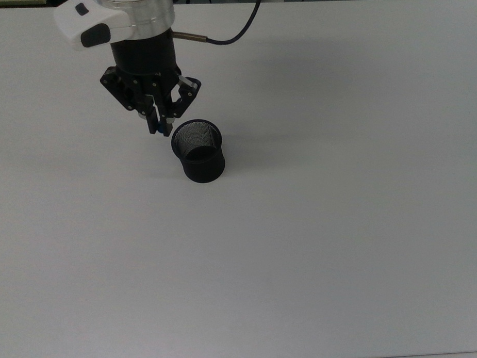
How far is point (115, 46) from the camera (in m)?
0.54
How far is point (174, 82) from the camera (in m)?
0.60
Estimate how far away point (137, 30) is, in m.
0.51
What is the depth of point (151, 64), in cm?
55.5
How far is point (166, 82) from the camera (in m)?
0.60
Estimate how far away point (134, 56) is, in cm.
54.4
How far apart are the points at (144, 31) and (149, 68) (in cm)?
5.5
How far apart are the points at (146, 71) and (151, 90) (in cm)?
4.6
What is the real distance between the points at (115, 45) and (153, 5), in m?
0.08
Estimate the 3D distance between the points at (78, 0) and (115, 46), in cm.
6.1
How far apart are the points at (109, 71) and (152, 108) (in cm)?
7.6
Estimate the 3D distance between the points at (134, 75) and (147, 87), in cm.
4.9
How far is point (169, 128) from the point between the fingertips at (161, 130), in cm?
2.3
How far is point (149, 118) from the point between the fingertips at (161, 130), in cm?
3.3
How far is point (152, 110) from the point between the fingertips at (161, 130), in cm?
3.6
